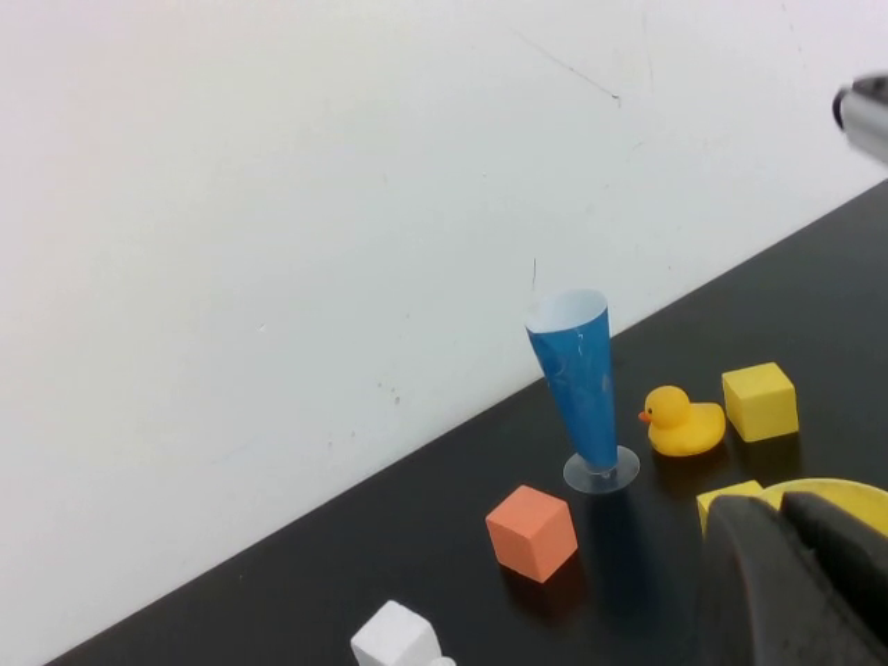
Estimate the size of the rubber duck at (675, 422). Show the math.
Actual size ≈ 5.4 cm
Edges: (644, 410), (719, 441)
Size in pixels = sqrt((719 - 644)^2 + (441 - 410)^2) = 81 px
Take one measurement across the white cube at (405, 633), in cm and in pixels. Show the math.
Actual size ≈ 4.4 cm
Edges: (357, 633), (433, 633)
Size in pixels = 433 - 357 = 76 px
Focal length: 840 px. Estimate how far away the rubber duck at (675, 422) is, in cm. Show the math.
Depth = focal length * actual size / size in pixels = 840 * 5.4 / 81 = 56.0 cm
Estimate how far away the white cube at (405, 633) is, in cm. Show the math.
Depth = focal length * actual size / size in pixels = 840 * 4.4 / 76 = 48.6 cm
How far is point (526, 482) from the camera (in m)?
0.609
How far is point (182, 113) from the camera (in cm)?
53.5
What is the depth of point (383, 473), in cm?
67.1
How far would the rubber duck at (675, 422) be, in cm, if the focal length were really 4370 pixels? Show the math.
Depth = focal length * actual size / size in pixels = 4370 * 5.4 / 81 = 291.3 cm
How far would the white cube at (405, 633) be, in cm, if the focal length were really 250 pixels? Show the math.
Depth = focal length * actual size / size in pixels = 250 * 4.4 / 76 = 14.5 cm
